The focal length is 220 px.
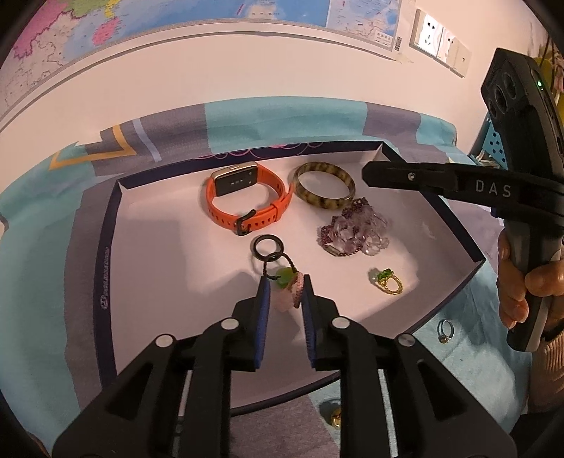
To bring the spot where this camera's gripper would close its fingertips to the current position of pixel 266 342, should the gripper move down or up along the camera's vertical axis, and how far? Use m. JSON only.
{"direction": "down", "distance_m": 0.034}

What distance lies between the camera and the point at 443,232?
182mm

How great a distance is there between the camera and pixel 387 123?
33.6 cm

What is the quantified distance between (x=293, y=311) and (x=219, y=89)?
26.2 centimetres

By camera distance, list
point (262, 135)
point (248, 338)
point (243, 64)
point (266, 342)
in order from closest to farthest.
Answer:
1. point (248, 338)
2. point (266, 342)
3. point (243, 64)
4. point (262, 135)

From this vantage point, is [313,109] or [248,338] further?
[313,109]

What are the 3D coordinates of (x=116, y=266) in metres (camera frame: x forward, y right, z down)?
(0.119, -0.119, 0.028)

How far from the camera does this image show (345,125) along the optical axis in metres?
0.309

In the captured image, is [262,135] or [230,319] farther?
[262,135]

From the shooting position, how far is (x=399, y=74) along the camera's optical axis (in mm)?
279

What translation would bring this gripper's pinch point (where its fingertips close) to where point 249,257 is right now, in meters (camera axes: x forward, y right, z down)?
(0.022, -0.025, -0.013)

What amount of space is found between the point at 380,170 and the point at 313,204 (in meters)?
0.072

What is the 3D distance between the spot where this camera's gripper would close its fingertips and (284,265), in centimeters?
2.2

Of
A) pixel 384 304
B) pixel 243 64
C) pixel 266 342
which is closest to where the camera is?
pixel 266 342

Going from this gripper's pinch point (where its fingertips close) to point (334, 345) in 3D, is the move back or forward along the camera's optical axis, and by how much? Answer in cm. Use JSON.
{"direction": "back", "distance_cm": 6.2}

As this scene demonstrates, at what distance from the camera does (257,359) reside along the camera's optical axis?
0.215ft

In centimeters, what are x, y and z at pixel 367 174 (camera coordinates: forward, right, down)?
(14.5, 6.1, -3.8)

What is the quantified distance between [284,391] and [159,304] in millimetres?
96

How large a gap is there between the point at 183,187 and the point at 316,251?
131 mm

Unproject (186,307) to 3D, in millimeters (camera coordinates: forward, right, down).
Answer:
(123, -63, 52)

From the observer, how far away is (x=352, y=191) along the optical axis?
0.198 meters

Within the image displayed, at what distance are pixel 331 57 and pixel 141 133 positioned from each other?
0.275 m

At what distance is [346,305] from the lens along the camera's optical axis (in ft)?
0.449

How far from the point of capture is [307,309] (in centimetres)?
9.2

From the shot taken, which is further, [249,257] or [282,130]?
[282,130]

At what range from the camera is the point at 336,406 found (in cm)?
9.4

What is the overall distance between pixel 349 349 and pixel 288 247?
10.5 cm
